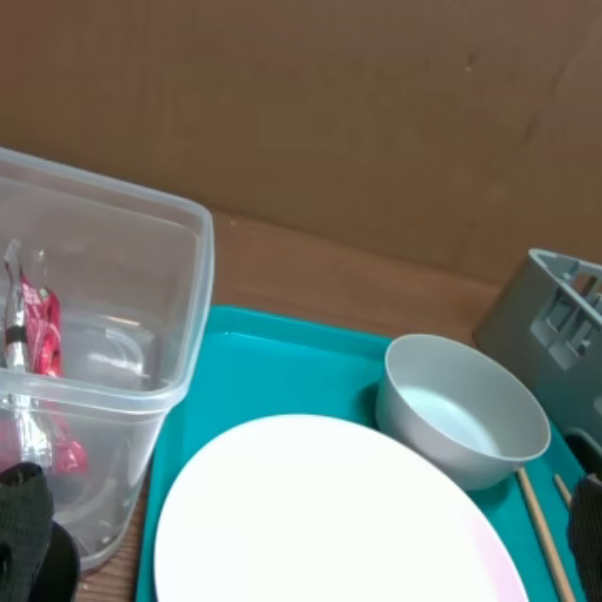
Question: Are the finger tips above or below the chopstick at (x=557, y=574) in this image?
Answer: Above

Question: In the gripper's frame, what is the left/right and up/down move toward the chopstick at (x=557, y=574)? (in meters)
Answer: Right by 0.143 m, then down by 0.208 m

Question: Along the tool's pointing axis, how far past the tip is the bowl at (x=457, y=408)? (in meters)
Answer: ~0.264 m

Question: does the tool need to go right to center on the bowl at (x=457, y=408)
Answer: Yes

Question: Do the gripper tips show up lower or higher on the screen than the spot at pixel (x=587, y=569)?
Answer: Higher

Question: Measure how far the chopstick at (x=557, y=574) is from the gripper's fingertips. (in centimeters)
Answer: ~29.0 cm

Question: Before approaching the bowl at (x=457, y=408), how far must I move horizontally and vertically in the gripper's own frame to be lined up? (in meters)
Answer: Right by 0.110 m, then down by 0.182 m

